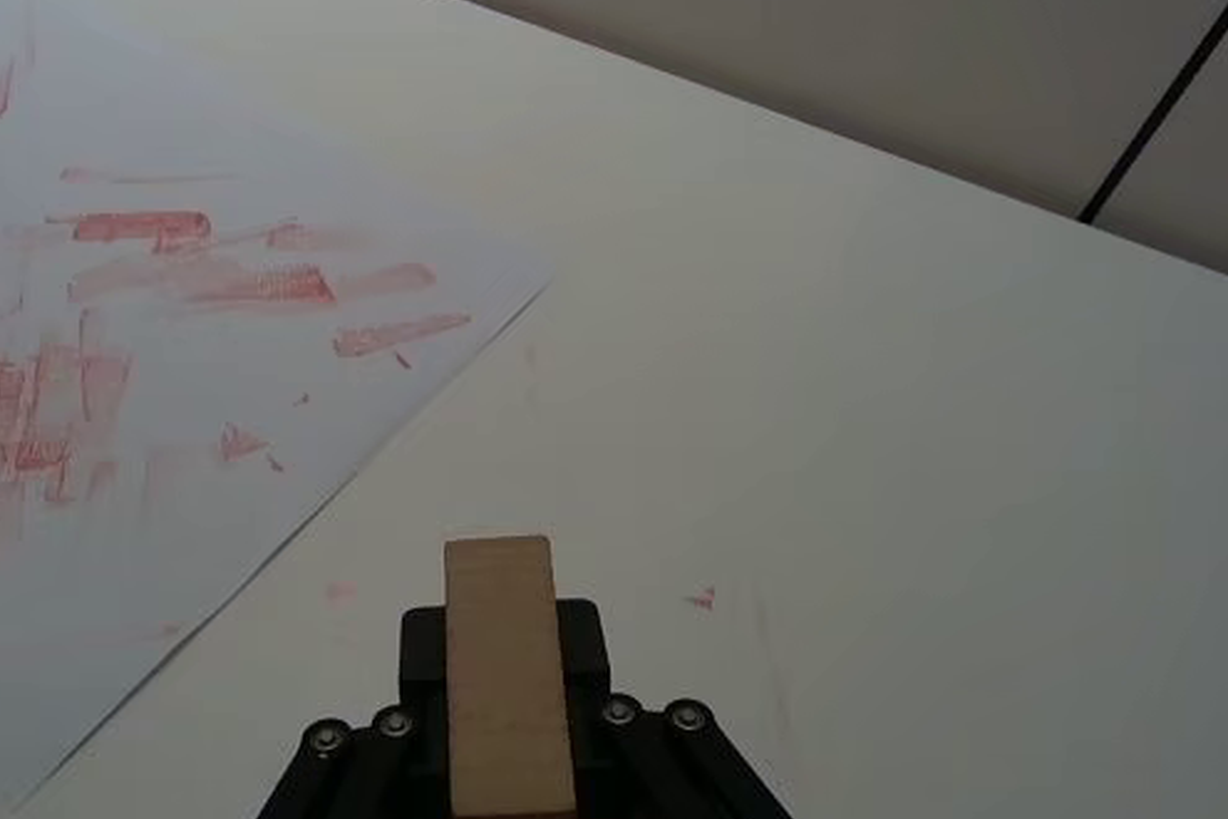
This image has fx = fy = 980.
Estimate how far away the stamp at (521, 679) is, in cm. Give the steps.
Physical size ≈ 1.7 cm
Endpoints: (446, 682), (563, 678)
Size in the image = √((563 − 446)² + (682 − 678)²) = 117 px
Depth = focal length × physical size / size in the image = 980 × 1.7 / 117 = 14.2 cm
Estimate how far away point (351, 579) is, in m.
0.235
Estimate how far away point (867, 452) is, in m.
0.276
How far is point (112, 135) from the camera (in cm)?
34.1
